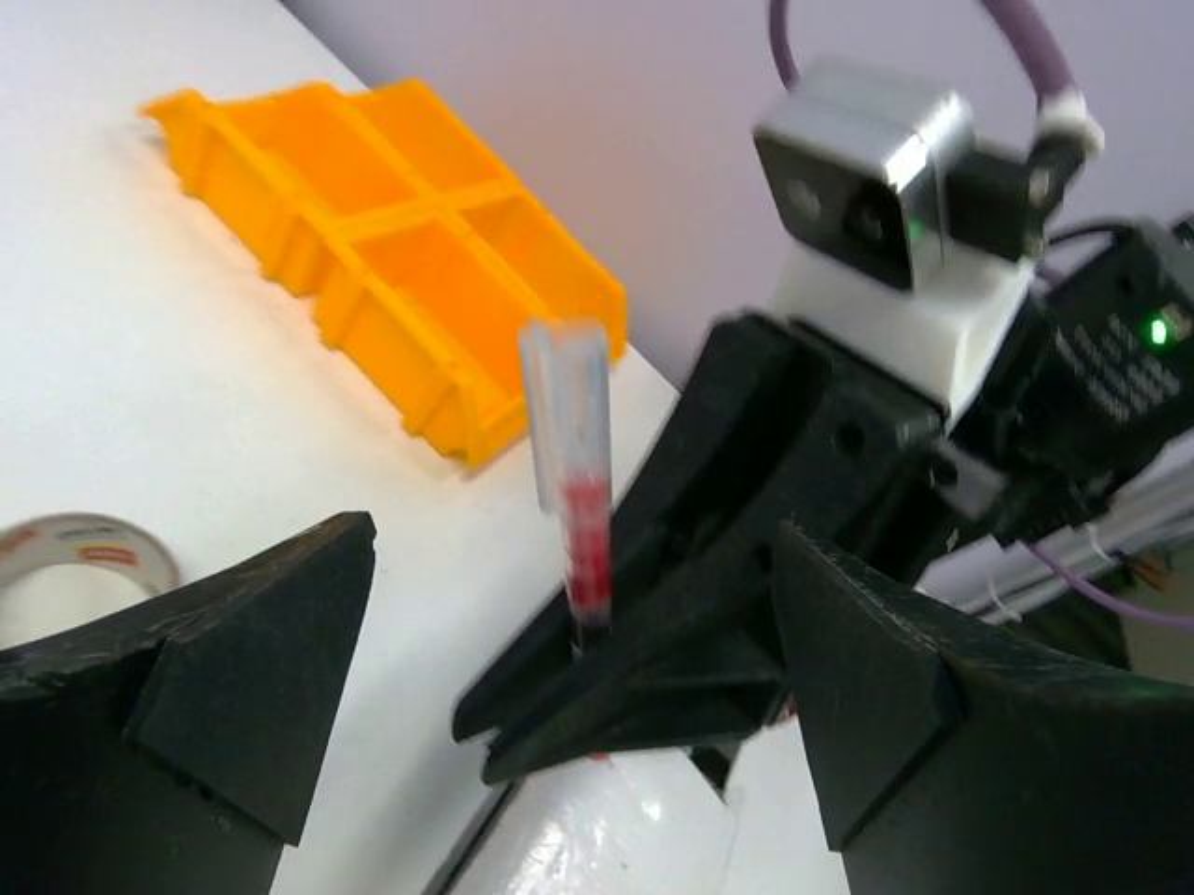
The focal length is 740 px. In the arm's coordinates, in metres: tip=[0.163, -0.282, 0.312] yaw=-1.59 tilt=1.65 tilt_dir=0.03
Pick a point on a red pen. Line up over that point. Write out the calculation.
Red pen: at (569, 468)
Spot straight below the gripper: (567, 535)
Gap right in the image ≈ -0.011 m
Gap up in the image ≈ -0.001 m
Image right, in the arm's axes = (cos(yaw), sin(yaw)) = (cos(-1.59), sin(-1.59)) = (-0.019, -1.000)
Image up, in the arm's axes = (-sin(yaw), cos(yaw)) = (1.000, -0.019)
Move = gap right × image right + gap up × image up = -0.011 × (-0.019, -1.000) + (-0.001) × (1.000, -0.019) = (-0.001, 0.011) m
New position = tip + move = (0.163, -0.282) + (-0.001, 0.011) = (0.162, -0.271) m
Length of the move = √((-0.001)² + 0.011²) = 0.011 m
Lined up already (within 0.02 m)? 0.011 < 0.02, so yes
